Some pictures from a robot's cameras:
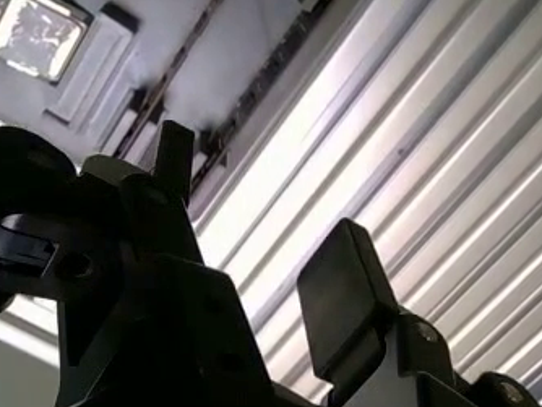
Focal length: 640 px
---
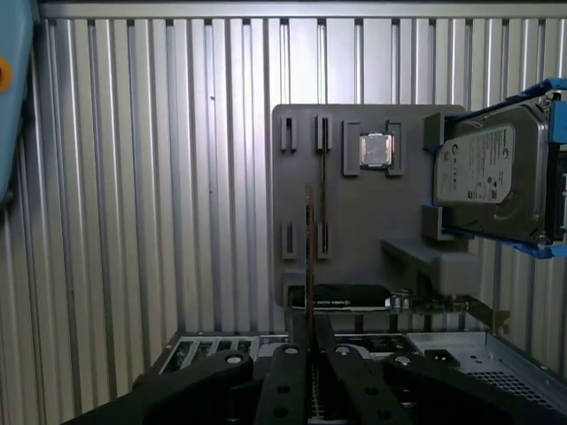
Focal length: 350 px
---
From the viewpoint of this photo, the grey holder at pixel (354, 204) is 37.3 cm away.
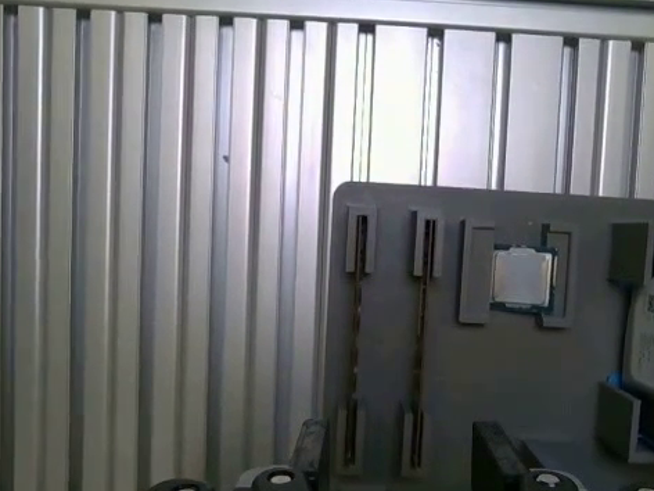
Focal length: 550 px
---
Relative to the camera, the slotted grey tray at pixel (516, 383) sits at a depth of 30.6 cm.
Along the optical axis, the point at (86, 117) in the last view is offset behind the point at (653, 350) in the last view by 4.8 cm.
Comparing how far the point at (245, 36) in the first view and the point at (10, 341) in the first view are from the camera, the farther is the point at (10, 341) in the first view.
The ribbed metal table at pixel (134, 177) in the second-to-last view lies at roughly 37.0 cm from the camera.
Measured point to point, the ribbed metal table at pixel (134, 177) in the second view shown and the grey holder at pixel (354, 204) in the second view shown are 23.6 cm apart.
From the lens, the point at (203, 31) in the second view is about 36.2 cm away.
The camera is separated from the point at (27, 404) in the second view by 38.8 cm.
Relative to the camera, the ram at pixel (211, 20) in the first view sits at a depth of 27.8 cm.
